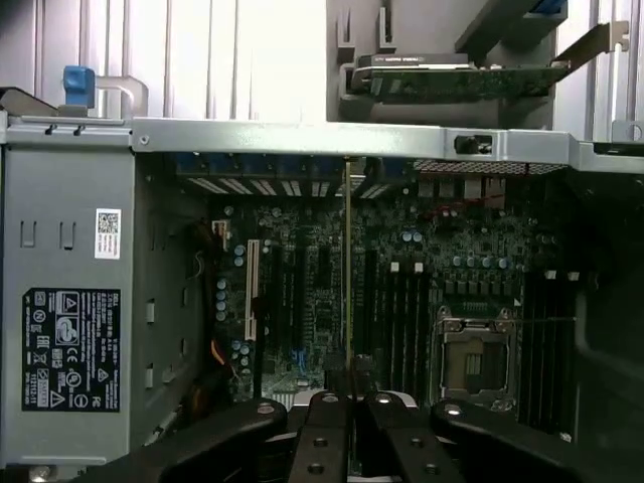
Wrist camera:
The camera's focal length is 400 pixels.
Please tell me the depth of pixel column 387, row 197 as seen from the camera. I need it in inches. 13.8 inches.
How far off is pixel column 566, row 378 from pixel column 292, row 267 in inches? 10.5 inches.
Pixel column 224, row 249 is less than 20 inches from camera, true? Yes.
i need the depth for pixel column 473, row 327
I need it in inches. 13.8 inches.
